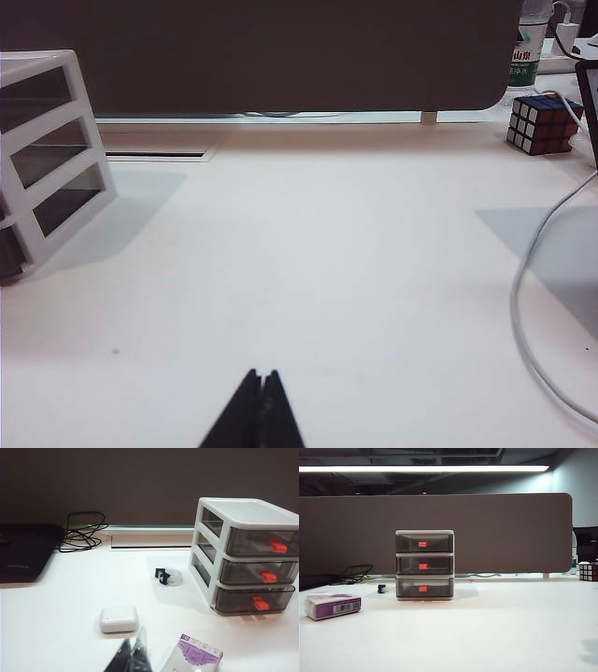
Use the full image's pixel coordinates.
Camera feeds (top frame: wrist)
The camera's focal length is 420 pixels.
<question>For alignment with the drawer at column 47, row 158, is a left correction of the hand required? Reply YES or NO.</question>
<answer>YES.</answer>
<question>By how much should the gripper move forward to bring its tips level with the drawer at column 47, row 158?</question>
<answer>About 12.1 inches.</answer>
